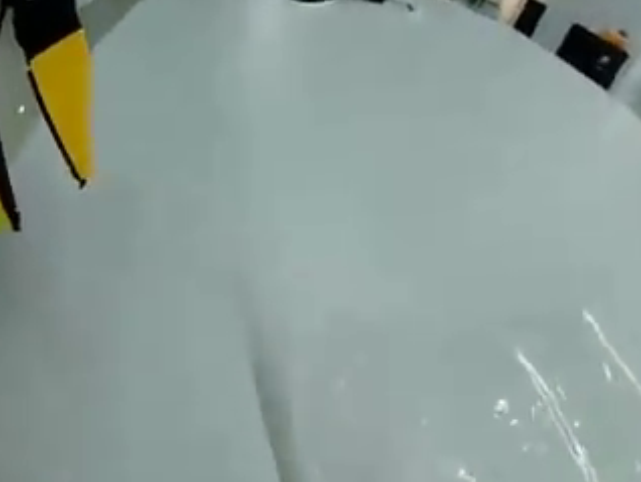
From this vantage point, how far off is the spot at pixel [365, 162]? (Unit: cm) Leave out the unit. 34
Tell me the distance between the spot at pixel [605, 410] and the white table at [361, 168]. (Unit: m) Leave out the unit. 0.25
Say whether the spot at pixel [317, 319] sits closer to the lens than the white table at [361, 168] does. Yes.
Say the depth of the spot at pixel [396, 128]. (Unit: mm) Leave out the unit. 401
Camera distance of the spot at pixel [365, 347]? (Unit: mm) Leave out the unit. 205
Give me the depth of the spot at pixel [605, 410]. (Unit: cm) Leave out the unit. 20
